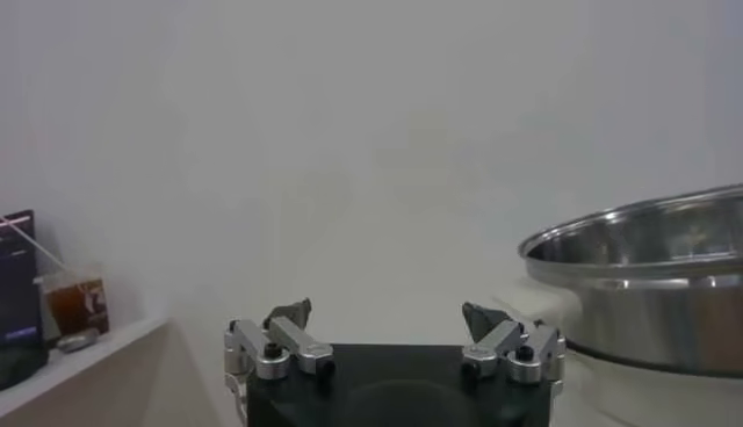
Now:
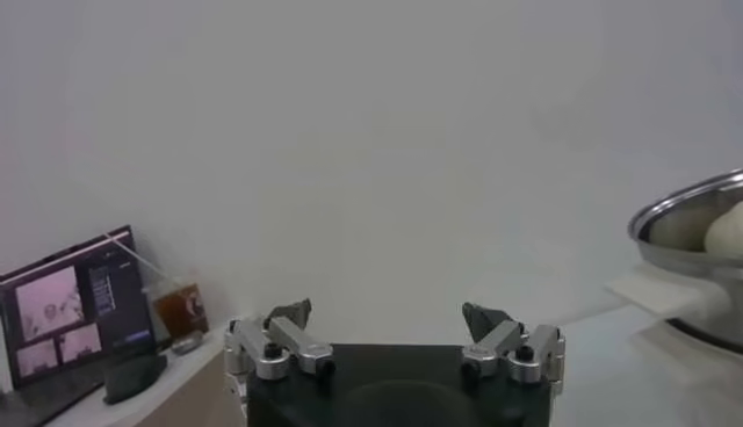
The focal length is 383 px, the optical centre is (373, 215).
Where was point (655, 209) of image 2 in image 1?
[545, 235]
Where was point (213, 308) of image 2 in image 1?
[117, 306]
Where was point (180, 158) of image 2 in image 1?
[103, 145]
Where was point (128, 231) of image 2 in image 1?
[29, 216]
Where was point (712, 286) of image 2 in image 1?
[569, 293]
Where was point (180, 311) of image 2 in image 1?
[77, 307]
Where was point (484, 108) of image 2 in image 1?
[415, 133]
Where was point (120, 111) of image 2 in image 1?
[39, 87]
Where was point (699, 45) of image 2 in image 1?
[598, 104]
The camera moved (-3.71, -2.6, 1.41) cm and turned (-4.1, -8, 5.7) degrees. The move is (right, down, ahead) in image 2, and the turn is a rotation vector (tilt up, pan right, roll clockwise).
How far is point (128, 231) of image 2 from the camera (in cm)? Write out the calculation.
Same point in image 1: (29, 216)
Lens distortion: small
With the camera's turn undone = (29, 216) rotated by (4.1, 8, -5.7) degrees = (116, 218)
Shift in y = 218 − 231 = -13 px
Pixels from centre = 218 − 215 = 3 px
Depth = (focal length × move down − pixels from centre × move ahead) ÷ shift = (383 × (-2.6) − 3 × 1.41) ÷ (-13) = (-995.8 − 4.23) ÷ (-13) = -1000.03 ÷ (-13) = 76.9 cm
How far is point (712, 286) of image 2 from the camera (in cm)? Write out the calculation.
Same point in image 1: (569, 293)
Lens distortion: small
With the camera's turn undone = (569, 293) rotated by (4.1, 8, -5.7) degrees = (646, 246)
Shift in x = 646 − 712 = -66 px
Pixels from centre = 646 − 373 = 273 px
Depth = (focal length × move right − pixels from centre × move ahead) ÷ shift = (383 × (-3.71) − 273 × 1.41) ÷ (-66) = (-1420.93 − 384.93) ÷ (-66) = -1805.86 ÷ (-66) = 27.4 cm
